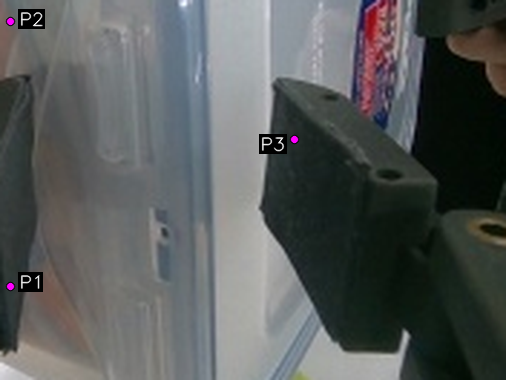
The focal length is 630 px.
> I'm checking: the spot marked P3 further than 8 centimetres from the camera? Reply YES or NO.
YES.
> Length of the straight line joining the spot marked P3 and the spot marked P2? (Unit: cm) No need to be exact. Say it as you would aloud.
Seven centimetres.
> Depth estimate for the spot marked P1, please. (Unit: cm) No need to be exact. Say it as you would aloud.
Nine centimetres.
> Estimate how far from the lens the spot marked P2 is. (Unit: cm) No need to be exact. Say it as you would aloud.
Thirteen centimetres.
